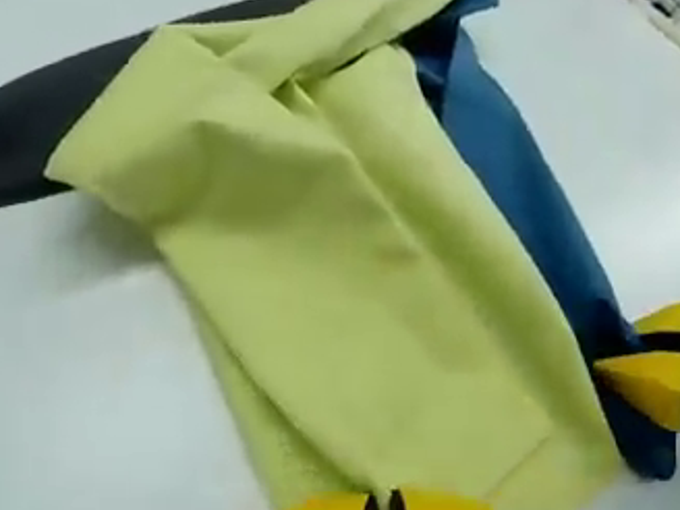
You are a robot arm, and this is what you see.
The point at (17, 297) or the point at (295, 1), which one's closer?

point at (17, 297)

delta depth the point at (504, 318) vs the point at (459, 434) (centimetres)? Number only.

2.2

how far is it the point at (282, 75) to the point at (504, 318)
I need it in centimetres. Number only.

13.8

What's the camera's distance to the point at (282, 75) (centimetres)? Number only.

18.5

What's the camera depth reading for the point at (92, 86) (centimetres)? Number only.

18.4

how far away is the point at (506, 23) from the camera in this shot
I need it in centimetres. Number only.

37.5

